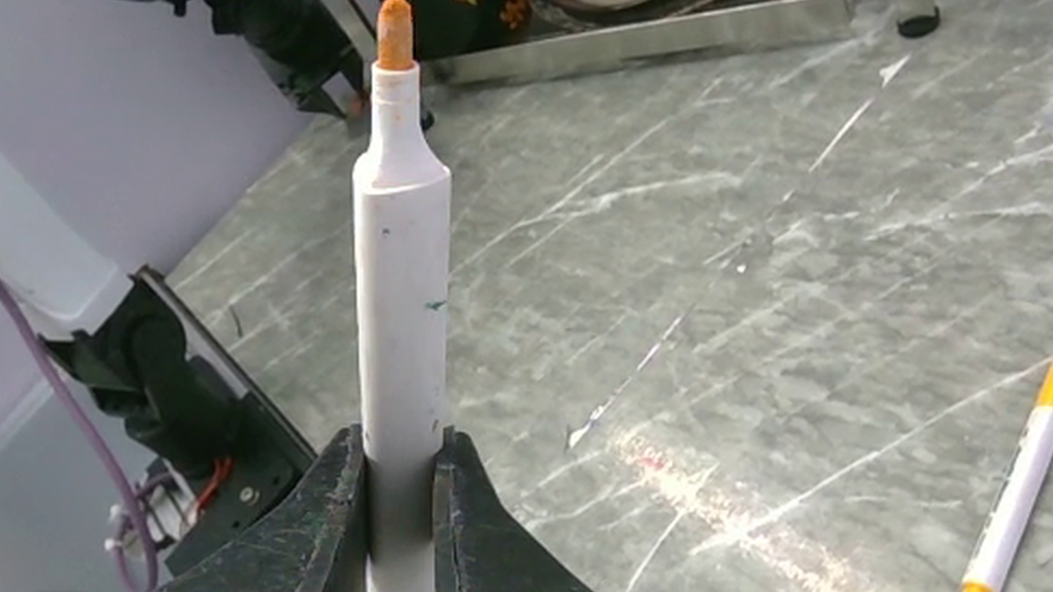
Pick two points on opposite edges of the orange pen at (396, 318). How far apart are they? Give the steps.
True span ≈ 1.3 cm
Opposite edges: (357, 318), (446, 318)
Apparent span = 446 − 357 = 89 px
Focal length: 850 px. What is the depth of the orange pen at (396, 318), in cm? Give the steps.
Distance = focal length × true span ÷ apparent span = 850 × 1.3 ÷ 89 = 12.4 cm
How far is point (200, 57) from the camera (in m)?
0.817
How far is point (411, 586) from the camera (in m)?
0.144
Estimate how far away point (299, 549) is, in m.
0.091
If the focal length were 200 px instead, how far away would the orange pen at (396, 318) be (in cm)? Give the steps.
Distance = focal length × true span ÷ apparent span = 200 × 1.3 ÷ 89 = 2.9 cm
